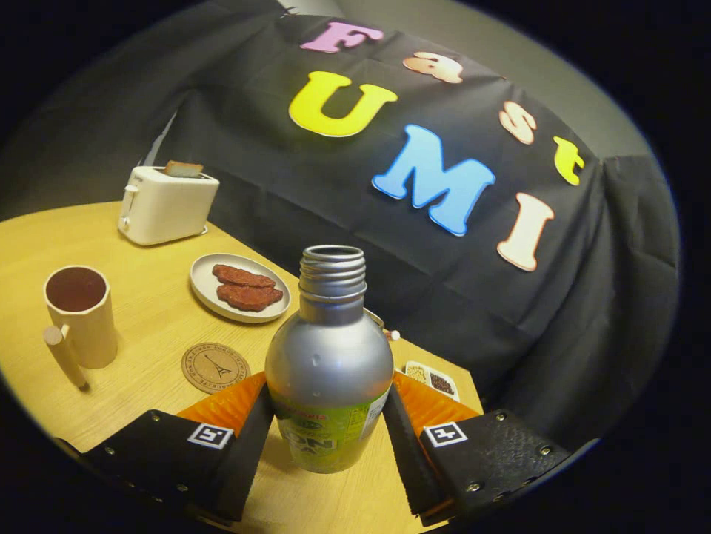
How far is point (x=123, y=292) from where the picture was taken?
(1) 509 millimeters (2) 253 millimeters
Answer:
2
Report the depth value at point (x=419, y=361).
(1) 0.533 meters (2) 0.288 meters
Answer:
1
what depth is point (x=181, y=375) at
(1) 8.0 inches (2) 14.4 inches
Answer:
1
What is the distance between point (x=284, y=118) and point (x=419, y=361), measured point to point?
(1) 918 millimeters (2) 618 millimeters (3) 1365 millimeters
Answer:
1
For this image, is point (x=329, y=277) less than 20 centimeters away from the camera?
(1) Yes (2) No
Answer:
1
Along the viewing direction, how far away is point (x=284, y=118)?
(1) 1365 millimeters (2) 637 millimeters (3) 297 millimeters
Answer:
2
